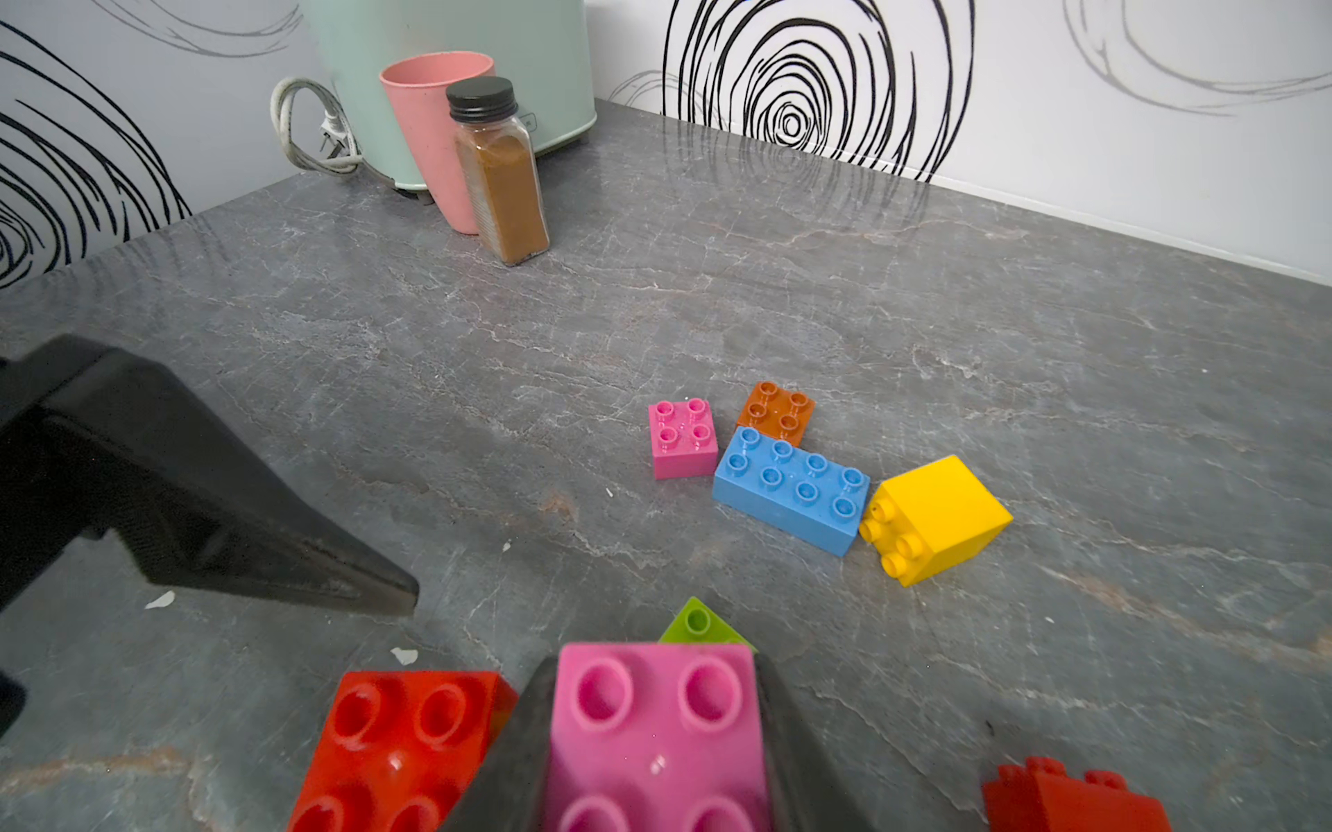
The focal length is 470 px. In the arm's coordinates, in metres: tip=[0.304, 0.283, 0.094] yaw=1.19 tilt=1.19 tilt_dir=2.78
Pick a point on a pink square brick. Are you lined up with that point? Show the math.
Pink square brick: pixel (656, 713)
Going straight down, the gripper lands at: (655, 679)
Error right in the image: about 0.002 m
Error up in the image: about -0.010 m
Image right, in the arm's axes = (cos(yaw), sin(yaw)) = (cos(1.19), sin(1.19)) = (0.372, 0.928)
Image up, in the arm's axes = (-sin(yaw), cos(yaw)) = (-0.928, 0.372)
Move = error right * image right + error up * image up = 0.002 * (0.372, 0.928) + (-0.010) * (-0.928, 0.372) = (0.010, -0.002) m
Goal = tip + move = (0.304, 0.283) + (0.010, -0.002) = (0.314, 0.281) m
Length of the move = sqrt(0.010^2 + (-0.002)^2) = 0.010 m
Lined up (within 0.02 m)? 0.010 < 0.02, so yes
